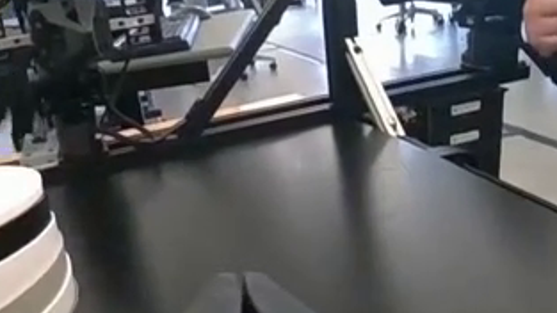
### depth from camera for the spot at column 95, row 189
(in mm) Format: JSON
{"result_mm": 650}

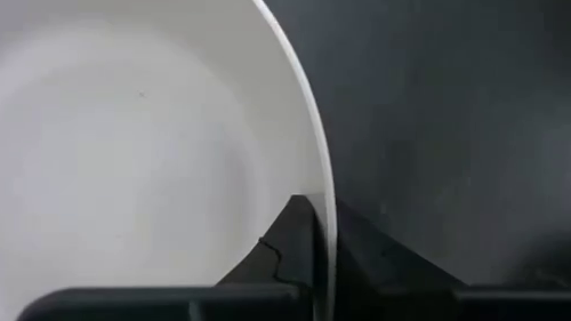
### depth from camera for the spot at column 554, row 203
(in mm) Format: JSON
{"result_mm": 166}

